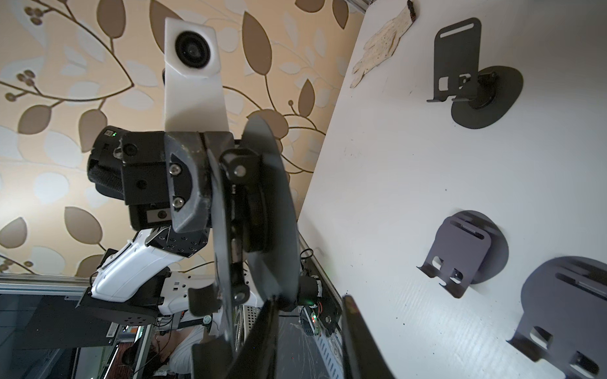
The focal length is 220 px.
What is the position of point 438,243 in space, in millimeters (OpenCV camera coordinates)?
(186, 69, 298)

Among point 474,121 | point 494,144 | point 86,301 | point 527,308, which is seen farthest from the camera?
point 86,301

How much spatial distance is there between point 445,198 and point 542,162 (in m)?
0.109

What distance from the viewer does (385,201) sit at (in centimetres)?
42.9

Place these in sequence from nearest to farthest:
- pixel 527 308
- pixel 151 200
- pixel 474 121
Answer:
pixel 151 200, pixel 527 308, pixel 474 121

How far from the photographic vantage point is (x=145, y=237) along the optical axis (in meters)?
0.306

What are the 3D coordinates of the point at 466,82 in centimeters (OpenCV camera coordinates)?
(20.1, -12.3, 26.2)

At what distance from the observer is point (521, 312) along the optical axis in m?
0.224

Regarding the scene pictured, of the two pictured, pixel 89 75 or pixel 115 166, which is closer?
pixel 115 166

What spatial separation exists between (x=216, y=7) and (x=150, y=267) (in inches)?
24.84

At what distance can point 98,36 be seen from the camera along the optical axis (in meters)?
0.543

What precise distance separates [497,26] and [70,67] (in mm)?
877

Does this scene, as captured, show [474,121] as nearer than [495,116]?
No

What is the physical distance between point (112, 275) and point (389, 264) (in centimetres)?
43.8

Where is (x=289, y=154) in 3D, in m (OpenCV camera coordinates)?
(-0.046, -0.117, 0.768)

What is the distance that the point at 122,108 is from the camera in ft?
1.955

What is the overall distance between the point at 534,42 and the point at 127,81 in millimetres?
817

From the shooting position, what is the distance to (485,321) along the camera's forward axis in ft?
0.820

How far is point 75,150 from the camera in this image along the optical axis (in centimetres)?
59.4

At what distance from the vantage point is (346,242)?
1.679ft

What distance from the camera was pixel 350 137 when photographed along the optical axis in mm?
591

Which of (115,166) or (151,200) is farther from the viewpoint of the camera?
(115,166)

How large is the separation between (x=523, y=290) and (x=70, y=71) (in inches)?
36.51
